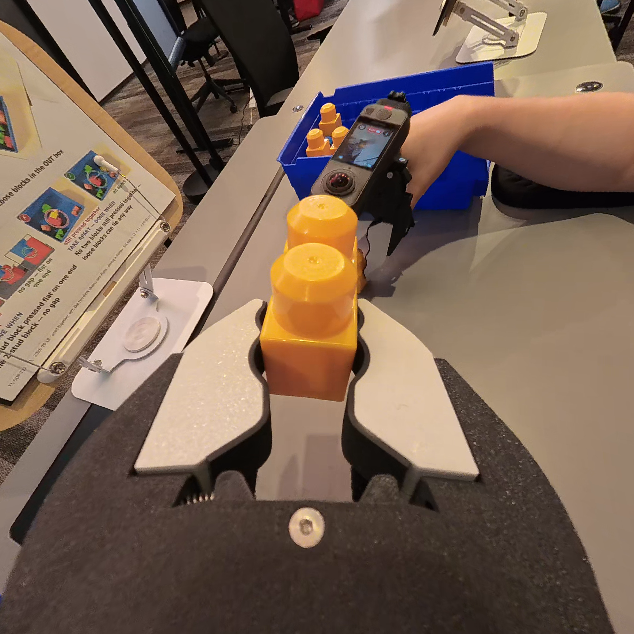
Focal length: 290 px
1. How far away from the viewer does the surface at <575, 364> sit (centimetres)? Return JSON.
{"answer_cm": 29.6}
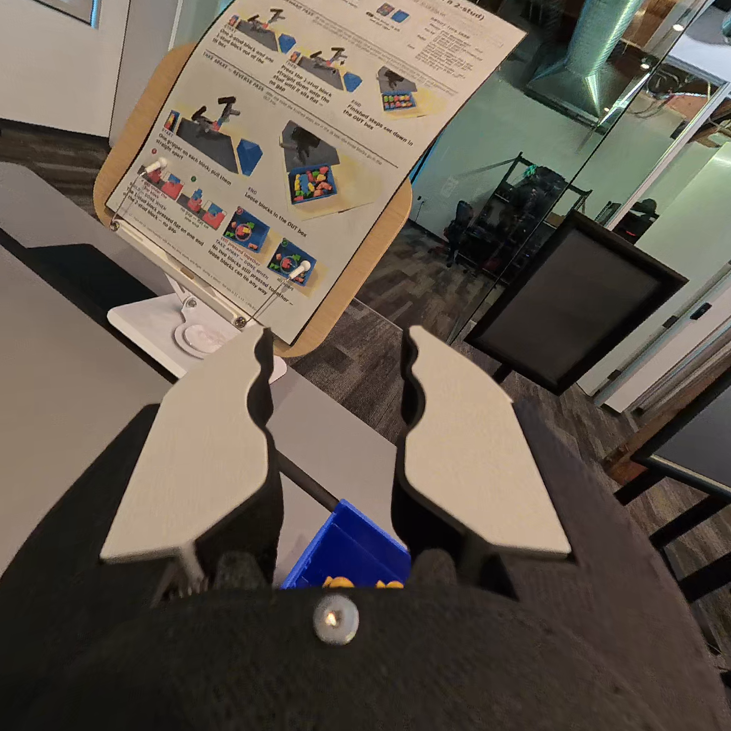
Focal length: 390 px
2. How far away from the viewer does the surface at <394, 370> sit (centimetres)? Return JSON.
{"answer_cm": 238.1}
